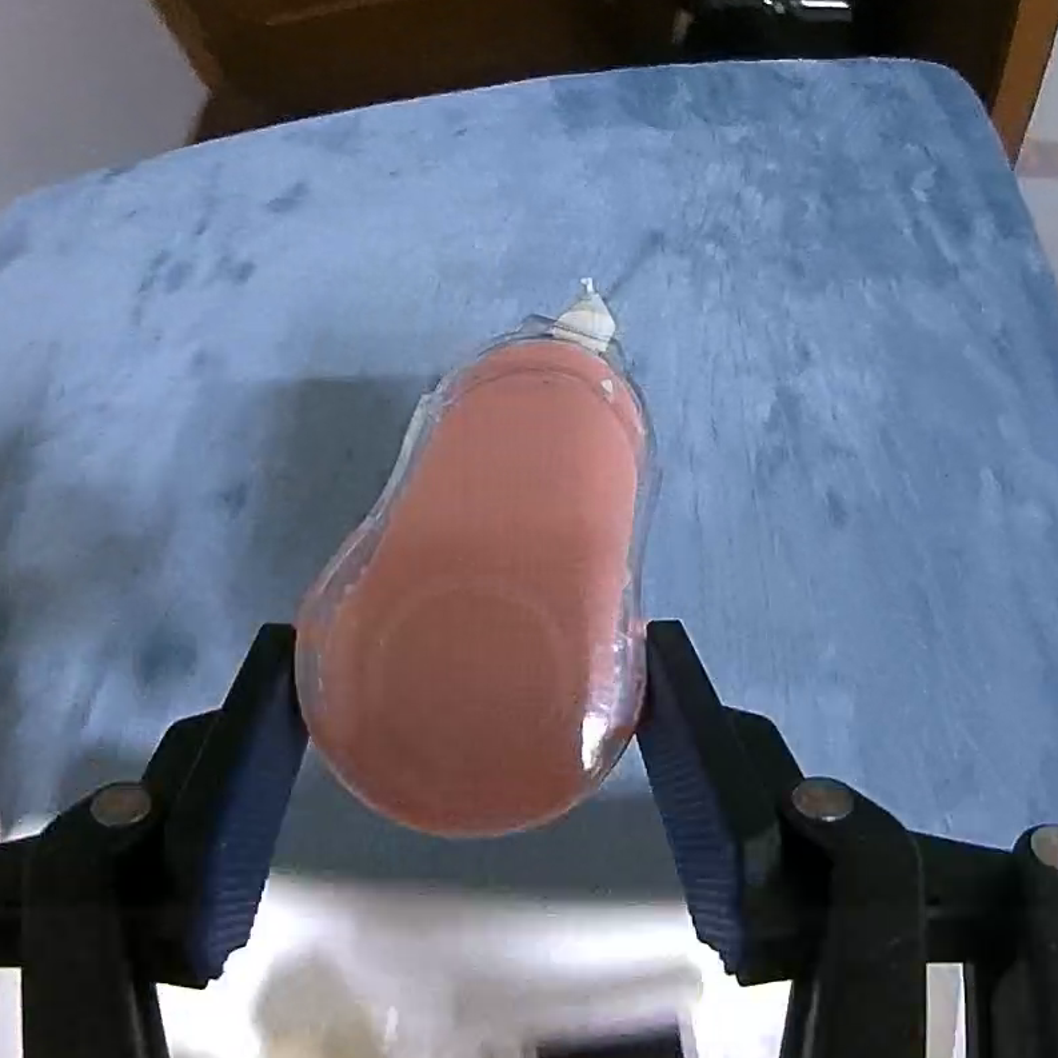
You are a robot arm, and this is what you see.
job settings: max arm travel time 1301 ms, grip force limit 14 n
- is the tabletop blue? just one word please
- yes
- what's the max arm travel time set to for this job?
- 1301 ms
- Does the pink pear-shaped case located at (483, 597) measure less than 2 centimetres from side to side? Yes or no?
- no
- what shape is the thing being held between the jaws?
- it's shaped like a pear, with one end wider and rounder than the other.
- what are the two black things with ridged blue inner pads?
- the gripper's jaws
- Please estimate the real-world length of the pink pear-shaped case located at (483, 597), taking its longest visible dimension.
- It's 6.3 centimetres long.
